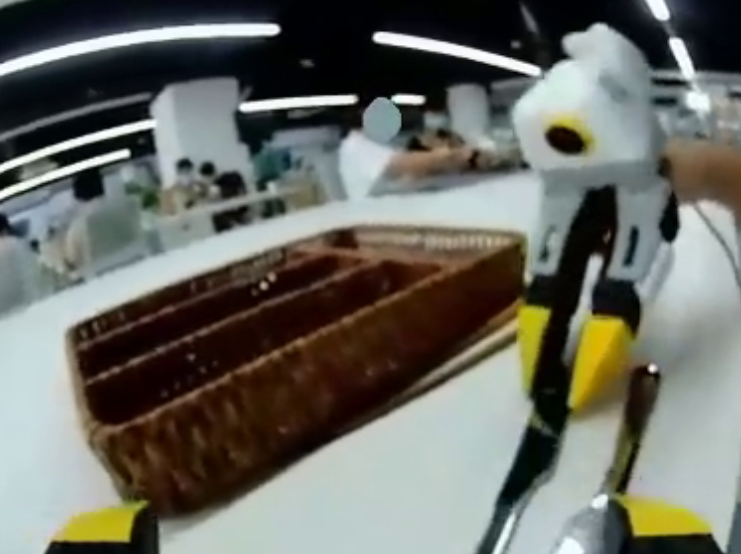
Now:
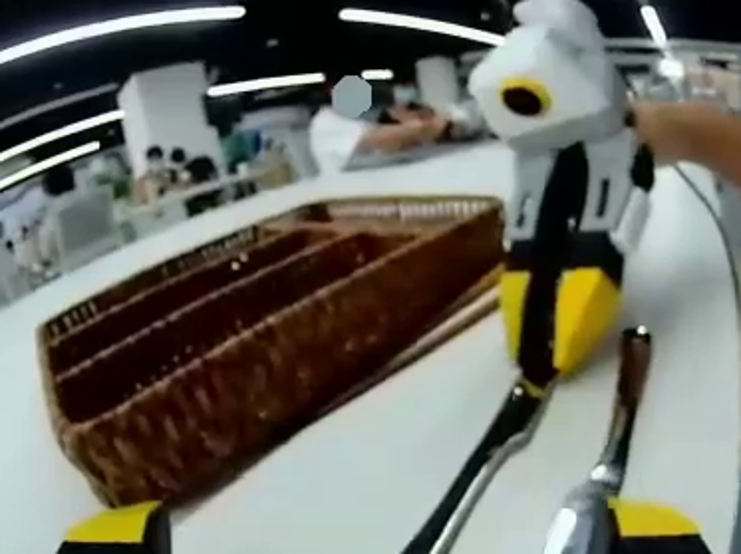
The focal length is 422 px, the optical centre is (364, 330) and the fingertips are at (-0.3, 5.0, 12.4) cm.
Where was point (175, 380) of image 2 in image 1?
[205, 392]
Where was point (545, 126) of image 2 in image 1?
[584, 165]
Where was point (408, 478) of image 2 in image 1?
[423, 506]
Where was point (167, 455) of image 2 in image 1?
[193, 463]
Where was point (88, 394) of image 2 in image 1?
[116, 398]
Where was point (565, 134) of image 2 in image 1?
[601, 174]
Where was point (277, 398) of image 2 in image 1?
[296, 415]
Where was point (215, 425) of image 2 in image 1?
[239, 438]
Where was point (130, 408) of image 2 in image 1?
[161, 415]
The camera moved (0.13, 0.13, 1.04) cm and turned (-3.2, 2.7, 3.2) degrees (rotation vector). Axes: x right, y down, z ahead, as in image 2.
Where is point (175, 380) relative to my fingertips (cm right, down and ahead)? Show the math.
Match in image 1: (205, 392)
Lens distortion: too large to triangulate
Estimated depth: about 15.5 cm
Right of the camera: about -7.5 cm
Down from the camera: about 2.0 cm
From the fingertips = (right, down, depth) - fingertips = (-7.5, 2.0, 15.5) - (-0.3, 5.0, 12.4) = (-7.2, -3.0, 3.1) cm
Between the fingers? no
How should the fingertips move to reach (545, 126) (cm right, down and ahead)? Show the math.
Match in image 1: (584, 165)
Lens distortion: too large to triangulate
Estimated depth: about 19.2 cm
Right of the camera: about 9.7 cm
Down from the camera: about -11.0 cm
From the fingertips = (right, down, depth) - fingertips = (9.7, -11.0, 19.2) - (-0.3, 5.0, 12.4) = (10.0, -16.0, 6.8) cm
Between the fingers? no
